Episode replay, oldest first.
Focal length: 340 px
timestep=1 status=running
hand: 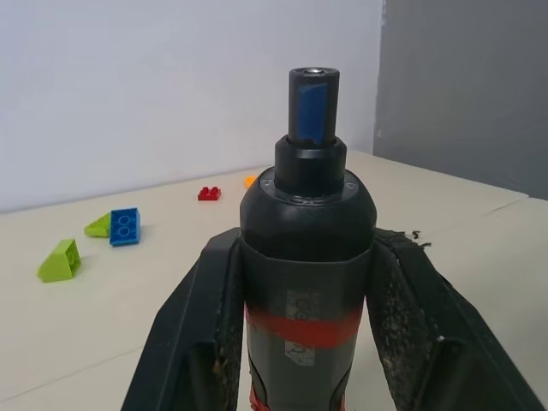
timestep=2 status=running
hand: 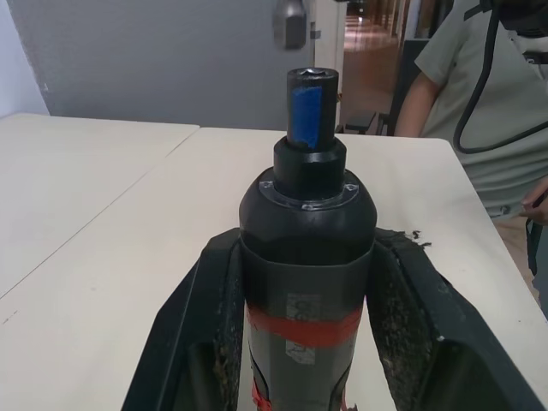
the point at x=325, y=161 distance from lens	0.070 m
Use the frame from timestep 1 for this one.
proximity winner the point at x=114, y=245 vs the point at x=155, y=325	The point at x=155, y=325
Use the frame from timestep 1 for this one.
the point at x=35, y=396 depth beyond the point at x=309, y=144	0.136 m
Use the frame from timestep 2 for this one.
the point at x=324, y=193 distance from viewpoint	0.072 m
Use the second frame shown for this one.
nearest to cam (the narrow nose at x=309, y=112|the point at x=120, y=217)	The narrow nose at x=309, y=112
